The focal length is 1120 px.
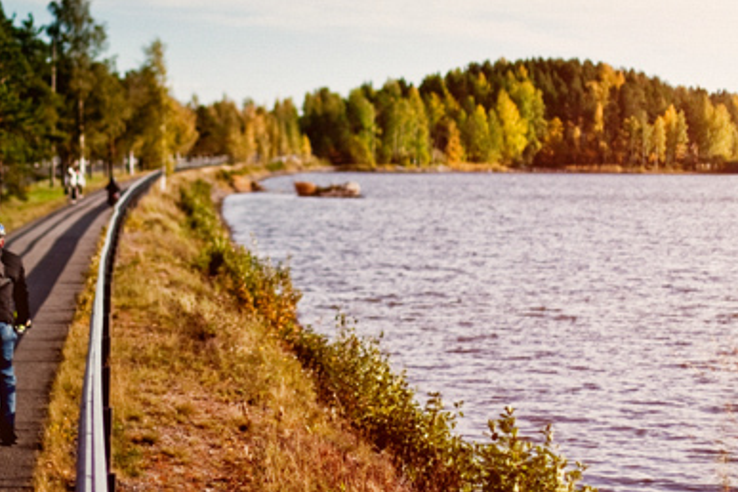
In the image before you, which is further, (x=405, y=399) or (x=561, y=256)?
(x=561, y=256)

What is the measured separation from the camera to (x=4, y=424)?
11256 millimetres

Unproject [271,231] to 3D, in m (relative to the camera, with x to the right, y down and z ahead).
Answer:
(-5.38, -0.81, 61.58)

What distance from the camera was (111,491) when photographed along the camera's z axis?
264 inches

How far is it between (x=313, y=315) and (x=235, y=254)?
429cm

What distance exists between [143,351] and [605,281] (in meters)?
26.7

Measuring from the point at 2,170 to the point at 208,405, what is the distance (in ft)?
116

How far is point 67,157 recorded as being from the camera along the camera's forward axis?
69.8 metres

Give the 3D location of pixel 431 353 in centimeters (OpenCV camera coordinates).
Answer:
(133, 232, 2510)

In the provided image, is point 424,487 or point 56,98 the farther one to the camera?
point 56,98

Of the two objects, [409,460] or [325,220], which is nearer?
[409,460]

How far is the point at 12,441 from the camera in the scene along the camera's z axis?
11.3m

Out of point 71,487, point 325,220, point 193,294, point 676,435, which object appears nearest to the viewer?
point 71,487

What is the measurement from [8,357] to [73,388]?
331cm

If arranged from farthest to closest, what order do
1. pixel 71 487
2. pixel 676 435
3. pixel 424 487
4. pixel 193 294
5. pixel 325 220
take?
1. pixel 325 220
2. pixel 193 294
3. pixel 676 435
4. pixel 424 487
5. pixel 71 487

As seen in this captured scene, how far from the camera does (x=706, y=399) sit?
21.8 meters

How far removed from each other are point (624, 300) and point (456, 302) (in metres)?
5.85

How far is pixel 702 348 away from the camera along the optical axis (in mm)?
27720

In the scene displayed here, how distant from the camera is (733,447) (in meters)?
18.5

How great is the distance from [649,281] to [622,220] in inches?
1546

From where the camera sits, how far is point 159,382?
1543cm

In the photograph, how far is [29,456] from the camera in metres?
11.1

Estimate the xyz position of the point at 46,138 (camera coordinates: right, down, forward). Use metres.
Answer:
(-13.44, -4.45, 45.59)
